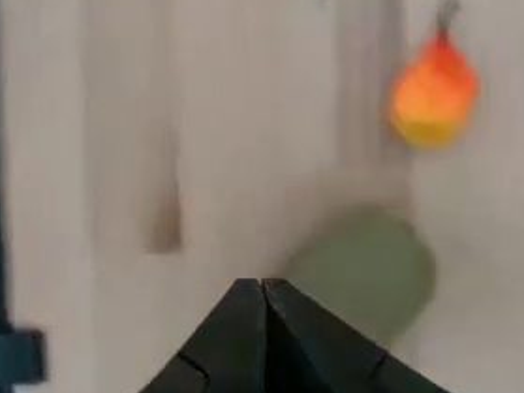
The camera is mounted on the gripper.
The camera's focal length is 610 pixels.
the small orange-and-yellow pear-shaped fruit - width = 3.1 centimetres
lens-to-small orange-and-yellow pear-shaped fruit distance = 19.7 centimetres
